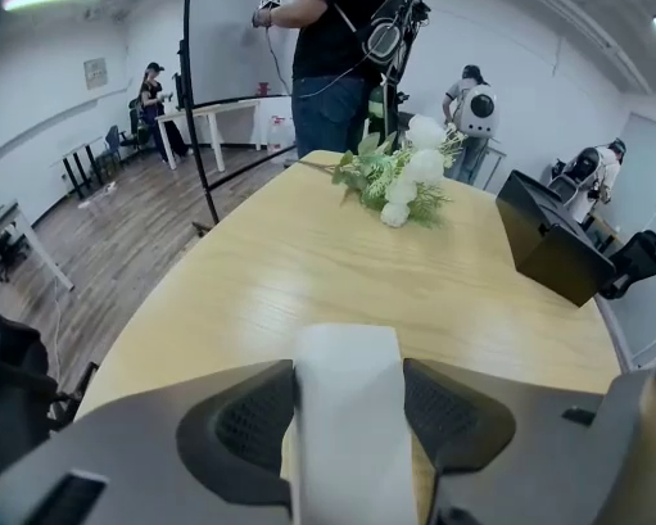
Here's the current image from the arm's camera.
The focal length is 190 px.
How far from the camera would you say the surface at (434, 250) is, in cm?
21.4 centimetres, roughly.

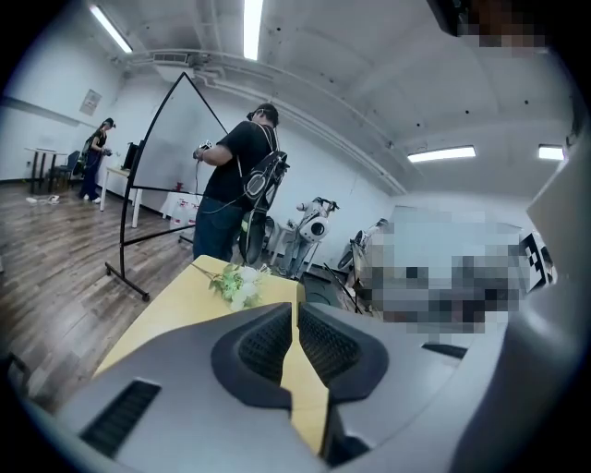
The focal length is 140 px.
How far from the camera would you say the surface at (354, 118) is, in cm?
245.0 centimetres, roughly.

